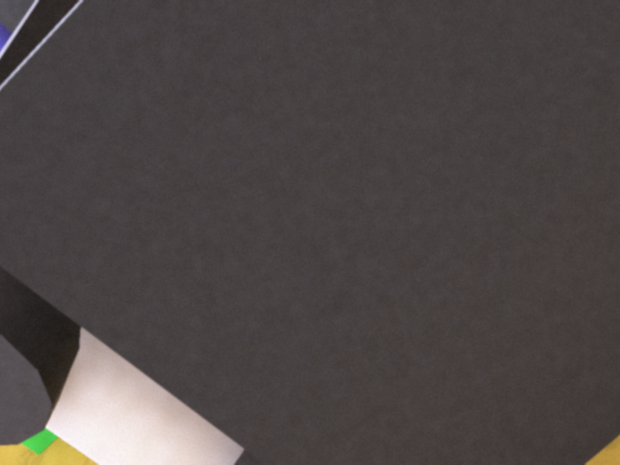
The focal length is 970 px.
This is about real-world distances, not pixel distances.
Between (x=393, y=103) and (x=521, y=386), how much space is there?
0.106m

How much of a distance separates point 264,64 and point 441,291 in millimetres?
89

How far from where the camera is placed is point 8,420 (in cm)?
39.3

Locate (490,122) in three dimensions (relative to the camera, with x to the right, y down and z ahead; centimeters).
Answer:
(5.1, -3.1, 27.6)

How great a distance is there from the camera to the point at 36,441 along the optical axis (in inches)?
28.67

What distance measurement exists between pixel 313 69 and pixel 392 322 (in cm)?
8.3

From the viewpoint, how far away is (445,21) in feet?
0.863

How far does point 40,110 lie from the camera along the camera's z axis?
25.7 centimetres

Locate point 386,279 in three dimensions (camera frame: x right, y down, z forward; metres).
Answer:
(0.023, 0.014, 0.291)

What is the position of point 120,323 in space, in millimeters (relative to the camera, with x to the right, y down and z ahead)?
(-55, 26, 285)

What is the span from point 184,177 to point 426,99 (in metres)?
0.071

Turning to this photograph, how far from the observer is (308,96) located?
0.266 m

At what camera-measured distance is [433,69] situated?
0.268 meters

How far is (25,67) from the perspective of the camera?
0.252 metres

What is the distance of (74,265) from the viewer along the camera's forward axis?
0.276 m

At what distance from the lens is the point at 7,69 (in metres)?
0.376

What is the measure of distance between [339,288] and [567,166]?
76mm
